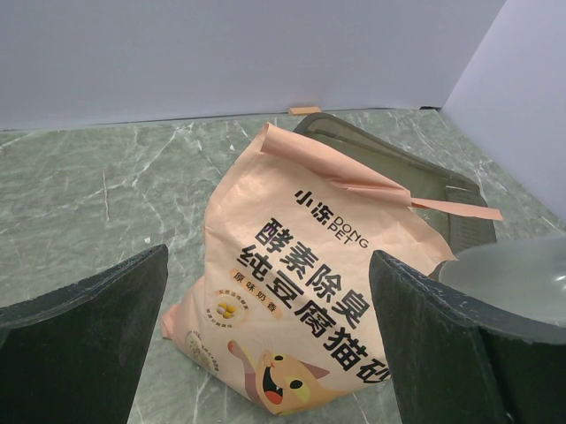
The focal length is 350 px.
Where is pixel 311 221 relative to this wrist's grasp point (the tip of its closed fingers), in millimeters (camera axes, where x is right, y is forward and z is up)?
(29, 120, 12)

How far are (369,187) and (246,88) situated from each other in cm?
54.9

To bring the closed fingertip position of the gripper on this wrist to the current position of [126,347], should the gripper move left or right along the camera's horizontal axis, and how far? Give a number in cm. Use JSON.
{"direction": "left", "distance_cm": 4.4}

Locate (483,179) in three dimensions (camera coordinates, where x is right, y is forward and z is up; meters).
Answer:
(0.438, 0.746, 0.075)

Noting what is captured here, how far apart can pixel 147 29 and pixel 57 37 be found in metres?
0.131

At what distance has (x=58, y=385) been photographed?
77mm

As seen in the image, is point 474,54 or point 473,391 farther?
point 474,54

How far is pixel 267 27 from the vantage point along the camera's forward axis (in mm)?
635

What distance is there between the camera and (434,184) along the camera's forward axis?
59.4cm

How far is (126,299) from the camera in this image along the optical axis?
110 millimetres

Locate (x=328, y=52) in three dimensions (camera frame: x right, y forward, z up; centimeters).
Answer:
(9.8, 72.4, 34.1)

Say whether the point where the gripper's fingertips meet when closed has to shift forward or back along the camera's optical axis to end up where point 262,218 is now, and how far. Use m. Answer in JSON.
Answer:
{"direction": "forward", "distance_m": 0.123}

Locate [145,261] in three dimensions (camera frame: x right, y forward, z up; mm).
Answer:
(-49, 124, -17)

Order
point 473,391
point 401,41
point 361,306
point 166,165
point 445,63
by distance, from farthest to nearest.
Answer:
point 445,63, point 401,41, point 166,165, point 361,306, point 473,391

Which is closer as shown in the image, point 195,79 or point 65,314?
point 65,314

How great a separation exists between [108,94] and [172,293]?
39.8 cm

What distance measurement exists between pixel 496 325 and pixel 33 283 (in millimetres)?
480

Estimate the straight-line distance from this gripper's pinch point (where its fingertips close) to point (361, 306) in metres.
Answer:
0.139

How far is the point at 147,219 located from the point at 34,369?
454mm

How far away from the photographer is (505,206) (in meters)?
0.693

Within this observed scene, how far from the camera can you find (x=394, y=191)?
0.791ft

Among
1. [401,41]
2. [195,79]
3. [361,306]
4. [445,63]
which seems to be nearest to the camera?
[361,306]

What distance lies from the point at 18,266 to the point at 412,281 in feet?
1.565

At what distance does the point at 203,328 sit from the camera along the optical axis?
1.029 feet

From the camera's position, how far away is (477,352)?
6.6 cm

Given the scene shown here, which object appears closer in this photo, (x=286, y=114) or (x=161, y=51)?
(x=161, y=51)

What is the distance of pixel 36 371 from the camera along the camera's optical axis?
70 mm
